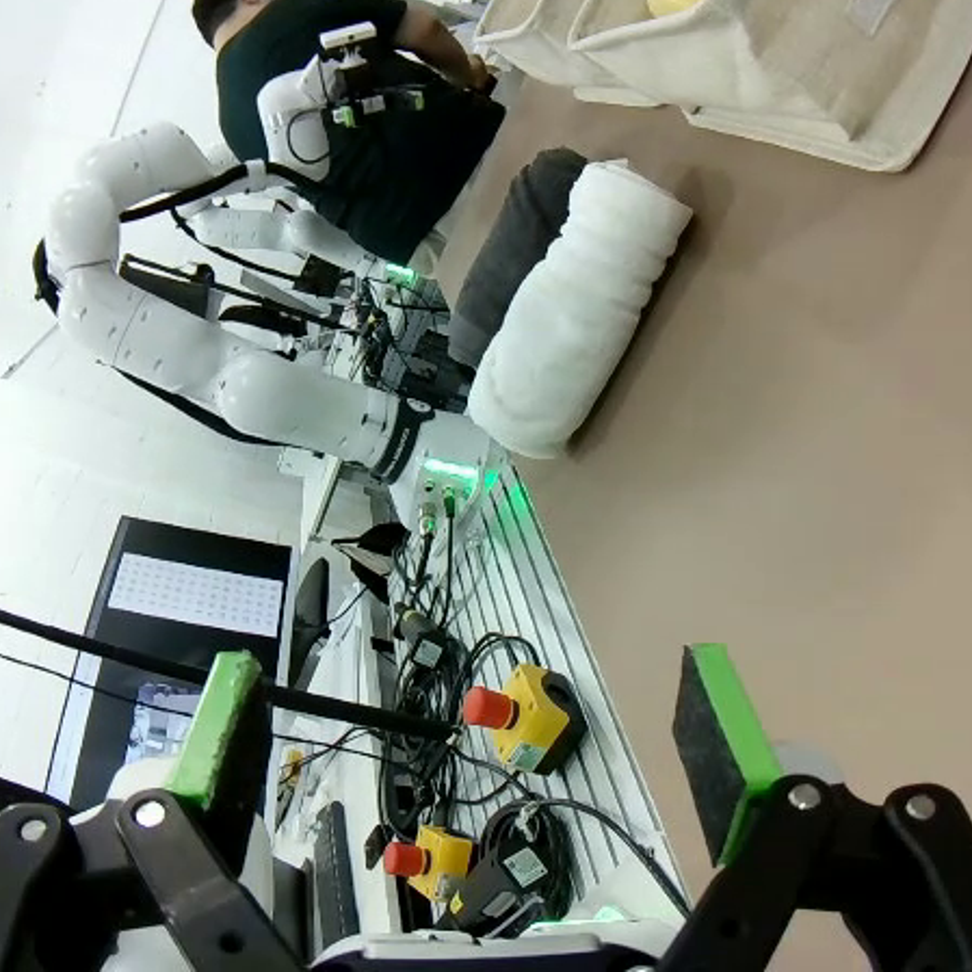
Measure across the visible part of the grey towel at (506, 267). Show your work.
Actual size ~ 21.9 cm
Edges: (461, 363), (564, 148)
Size in pixels = sqrt((564 - 461)**2 + (363 - 148)**2) = 238 px
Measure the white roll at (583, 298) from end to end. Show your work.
Actual size ~ 20.6 cm
Edges: (505, 444), (647, 181)
Size in pixels = sqrt((647 - 505)**2 + (444 - 181)**2) = 299 px
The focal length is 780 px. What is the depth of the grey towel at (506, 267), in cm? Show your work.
Depth = focal length * actual size / size in pixels = 780 * 21.9 / 238 = 71.8 cm
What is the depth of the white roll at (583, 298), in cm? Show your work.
Depth = focal length * actual size / size in pixels = 780 * 20.6 / 299 = 53.7 cm
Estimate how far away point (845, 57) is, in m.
0.298
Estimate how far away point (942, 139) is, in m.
0.304
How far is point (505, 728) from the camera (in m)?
0.718
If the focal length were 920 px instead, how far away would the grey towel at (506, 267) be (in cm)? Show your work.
Depth = focal length * actual size / size in pixels = 920 * 21.9 / 238 = 84.7 cm
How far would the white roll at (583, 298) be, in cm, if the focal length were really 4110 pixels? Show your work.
Depth = focal length * actual size / size in pixels = 4110 * 20.6 / 299 = 283.2 cm
